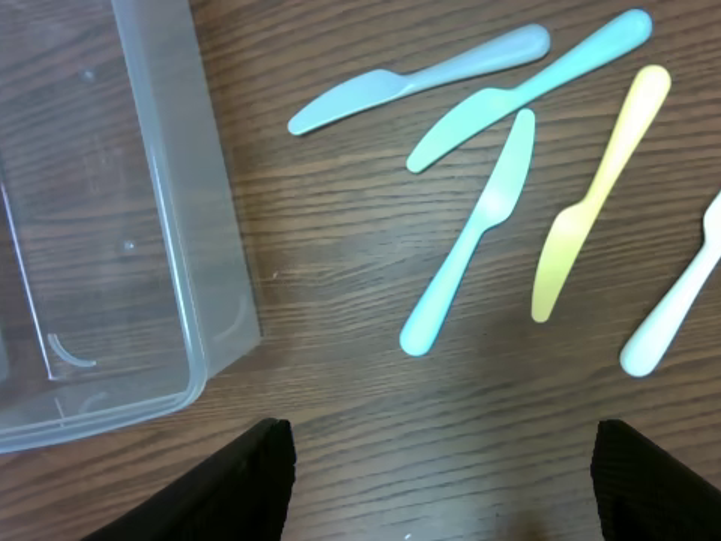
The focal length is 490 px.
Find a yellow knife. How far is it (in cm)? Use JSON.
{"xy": [651, 84], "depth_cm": 29.8}
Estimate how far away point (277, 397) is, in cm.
33.4
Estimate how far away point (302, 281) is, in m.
0.328
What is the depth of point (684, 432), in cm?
31.4
